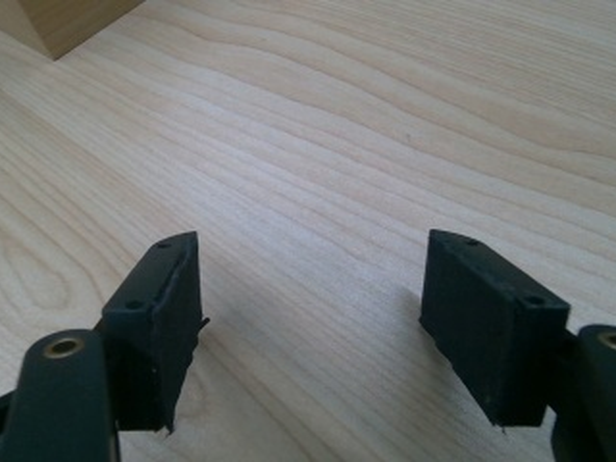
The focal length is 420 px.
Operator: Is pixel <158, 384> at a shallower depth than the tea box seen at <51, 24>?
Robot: yes
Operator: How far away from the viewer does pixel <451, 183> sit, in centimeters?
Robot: Its depth is about 13.2 centimeters.
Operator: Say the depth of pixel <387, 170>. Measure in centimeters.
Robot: Approximately 13.5 centimeters.
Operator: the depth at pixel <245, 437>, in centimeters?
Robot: 9.6 centimeters, roughly.
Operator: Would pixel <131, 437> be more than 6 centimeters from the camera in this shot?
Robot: yes
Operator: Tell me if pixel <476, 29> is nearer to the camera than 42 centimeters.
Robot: yes
